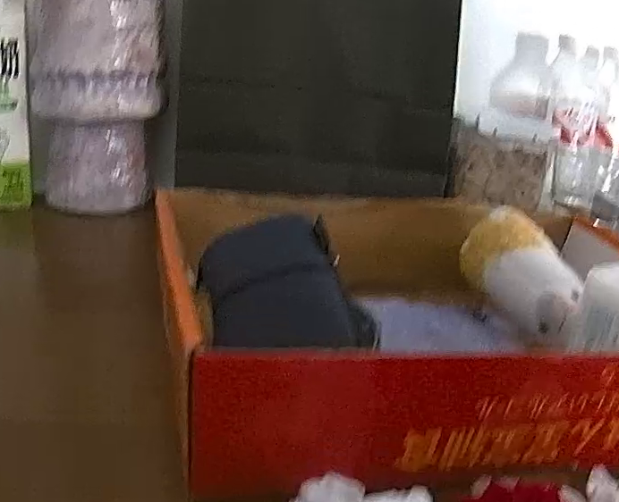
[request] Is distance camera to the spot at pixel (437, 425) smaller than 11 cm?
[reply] No
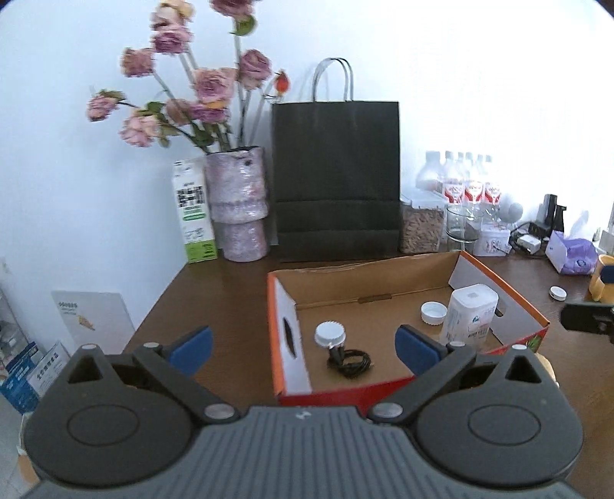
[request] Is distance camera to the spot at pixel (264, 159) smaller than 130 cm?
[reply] Yes
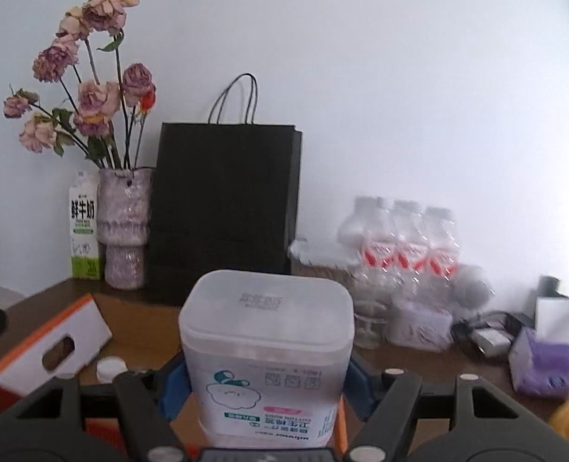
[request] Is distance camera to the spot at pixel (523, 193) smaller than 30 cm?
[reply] No
